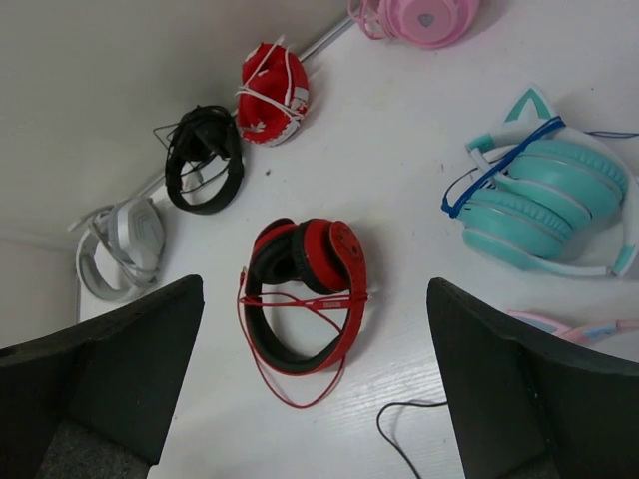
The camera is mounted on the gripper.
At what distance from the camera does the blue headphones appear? About 29.9 centimetres.
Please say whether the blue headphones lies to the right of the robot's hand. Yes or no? Yes.
